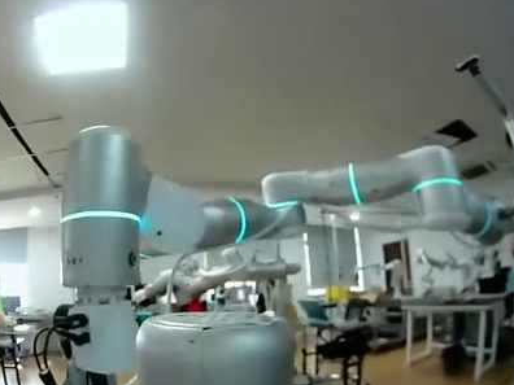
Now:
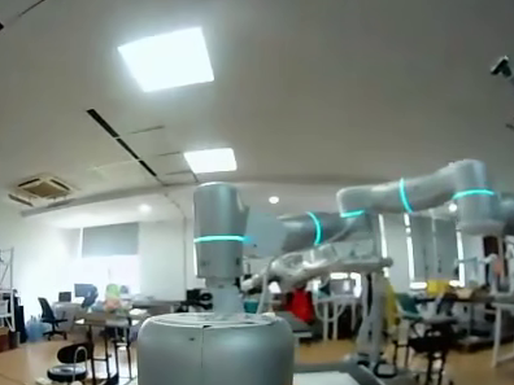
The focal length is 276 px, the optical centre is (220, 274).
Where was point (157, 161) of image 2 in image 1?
[51, 158]
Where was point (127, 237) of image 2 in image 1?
[17, 244]
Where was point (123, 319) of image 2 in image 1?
[6, 337]
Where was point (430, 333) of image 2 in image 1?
[341, 339]
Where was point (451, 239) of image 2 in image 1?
[351, 246]
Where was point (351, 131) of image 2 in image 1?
[258, 136]
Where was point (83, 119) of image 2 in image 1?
out of view
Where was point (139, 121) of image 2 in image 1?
[38, 109]
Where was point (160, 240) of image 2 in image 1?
[48, 248]
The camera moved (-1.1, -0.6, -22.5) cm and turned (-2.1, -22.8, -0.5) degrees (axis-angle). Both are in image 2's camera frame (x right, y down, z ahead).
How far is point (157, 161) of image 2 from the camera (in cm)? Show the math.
Same point in image 1: (51, 158)
Lens distortion: too large to triangulate
Estimated depth ≈ 328.6 cm
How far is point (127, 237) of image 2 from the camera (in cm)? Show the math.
Same point in image 1: (17, 244)
Lens distortion: too large to triangulate
Estimated depth ≈ 512.1 cm
